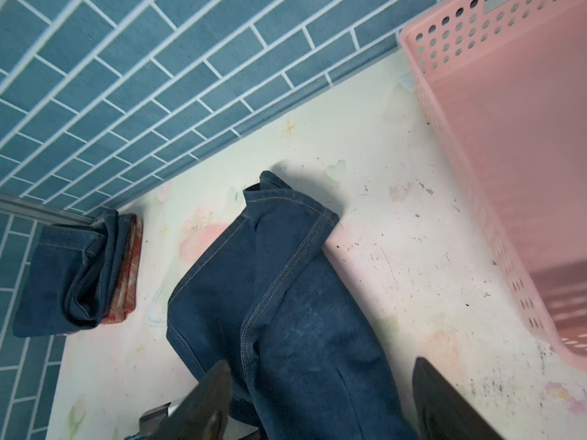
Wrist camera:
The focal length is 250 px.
Query: Tell me how far into the scene pixel (x=157, y=286) sits, measured from the camera. Give it in cm. Round it. Don't use digits.
Result: Fifty-one centimetres
Query: Tell me how far into the scene pixel (x=25, y=82) sits, measured from the camera. Give it in cm. Round it. Don't use digits.
Result: Forty-three centimetres
Query: Tell me how far into the scene pixel (x=79, y=256) sits, measured from the camera. Give it in cm. Round it. Don't use digits.
Result: Fifty-five centimetres
Query: Tell me how far into the scene pixel (x=287, y=191) sits, measured from the camera. Give it in cm. Round it. Don't use digits.
Result: Thirty-five centimetres
Query: Tell me how far into the scene pixel (x=299, y=248) sits, measured from the camera. Give it in cm. Round it. Don't use digits.
Result: Thirty-three centimetres
Query: Tell me how far into the scene pixel (x=325, y=343) sits, measured from the camera. Give it in cm. Round it. Don't use digits.
Result: Twenty-nine centimetres
Query: I need the actual distance from pixel (x=157, y=286) to pixel (x=154, y=242), not the on-screen one. Give it in cm. Round it. Don't use digits.
Result: Ten centimetres
